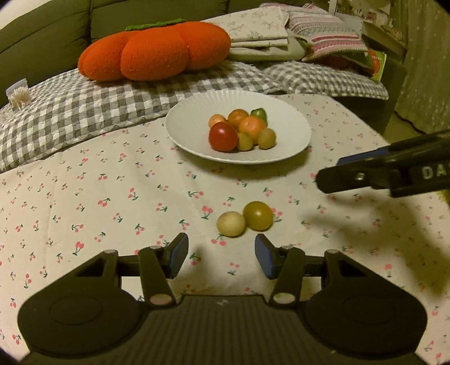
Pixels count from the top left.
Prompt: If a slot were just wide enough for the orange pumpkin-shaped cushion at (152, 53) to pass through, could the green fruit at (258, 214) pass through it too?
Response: yes

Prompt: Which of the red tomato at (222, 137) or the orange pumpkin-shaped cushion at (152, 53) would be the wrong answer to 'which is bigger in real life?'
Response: the red tomato

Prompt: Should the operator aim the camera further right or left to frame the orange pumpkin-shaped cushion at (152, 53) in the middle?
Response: left

